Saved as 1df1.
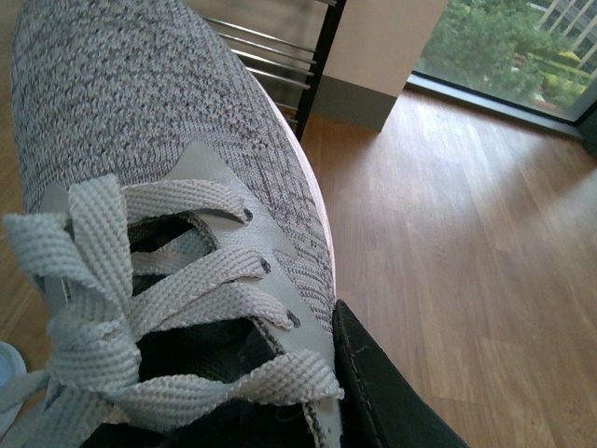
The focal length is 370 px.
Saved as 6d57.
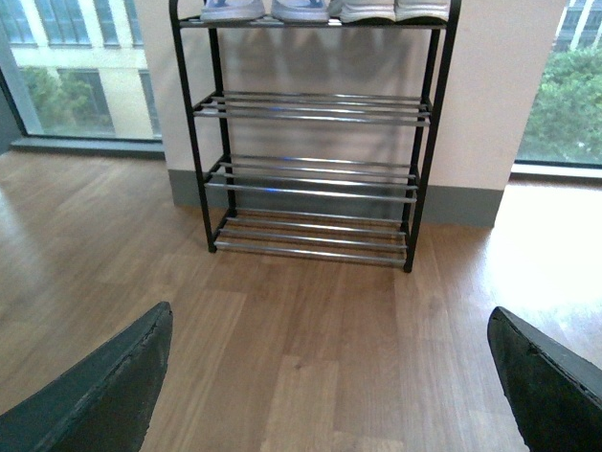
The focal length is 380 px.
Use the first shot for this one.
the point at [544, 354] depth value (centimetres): 72
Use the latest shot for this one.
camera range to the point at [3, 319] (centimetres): 81
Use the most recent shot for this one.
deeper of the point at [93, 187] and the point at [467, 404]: point at [93, 187]
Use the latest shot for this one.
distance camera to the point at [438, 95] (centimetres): 69
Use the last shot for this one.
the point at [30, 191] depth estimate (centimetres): 128
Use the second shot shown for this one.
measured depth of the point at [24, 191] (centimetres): 128
